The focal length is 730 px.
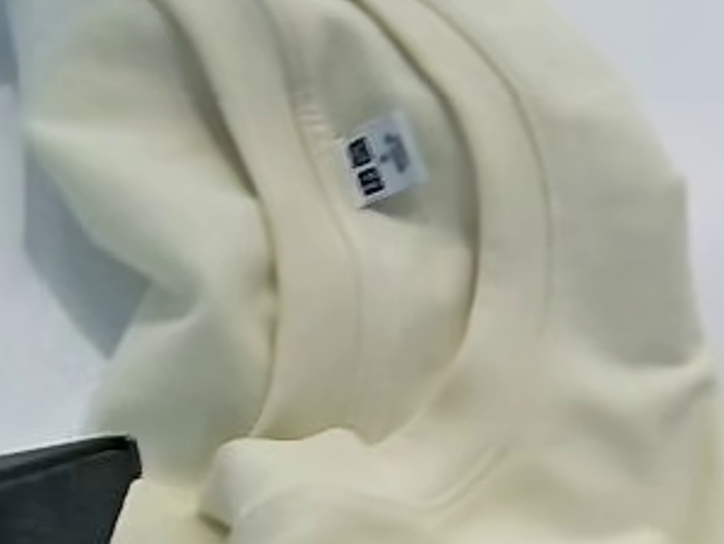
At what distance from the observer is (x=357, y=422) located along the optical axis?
137mm

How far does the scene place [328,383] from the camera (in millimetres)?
136

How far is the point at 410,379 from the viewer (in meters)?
0.143

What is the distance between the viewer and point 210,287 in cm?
13.5

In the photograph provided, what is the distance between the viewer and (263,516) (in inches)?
4.20

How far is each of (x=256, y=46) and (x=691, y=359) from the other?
113 millimetres

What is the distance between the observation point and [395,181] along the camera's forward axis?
159mm

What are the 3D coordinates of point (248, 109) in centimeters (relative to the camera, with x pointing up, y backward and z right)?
(3.0, -15.7, -2.1)

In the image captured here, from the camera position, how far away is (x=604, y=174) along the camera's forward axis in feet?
0.520

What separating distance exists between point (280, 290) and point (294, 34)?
57mm

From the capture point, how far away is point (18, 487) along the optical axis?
79 millimetres

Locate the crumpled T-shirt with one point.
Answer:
(450, 518)

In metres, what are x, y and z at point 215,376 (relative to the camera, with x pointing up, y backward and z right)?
(-0.019, -0.133, -0.025)
